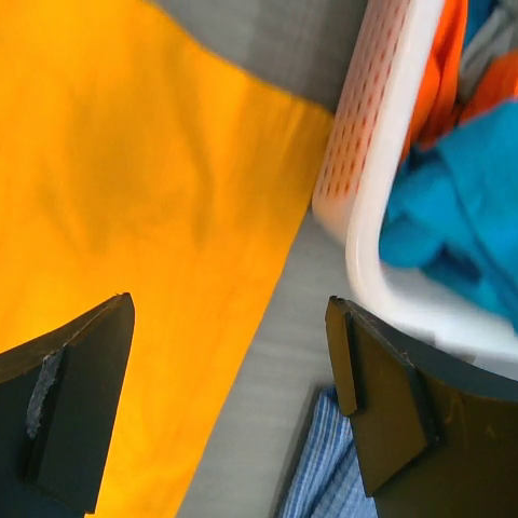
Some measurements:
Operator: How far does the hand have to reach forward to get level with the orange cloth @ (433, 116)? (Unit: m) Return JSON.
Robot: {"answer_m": 0.098}
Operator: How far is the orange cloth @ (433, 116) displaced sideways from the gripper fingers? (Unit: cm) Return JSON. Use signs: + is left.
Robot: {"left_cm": -9.4}
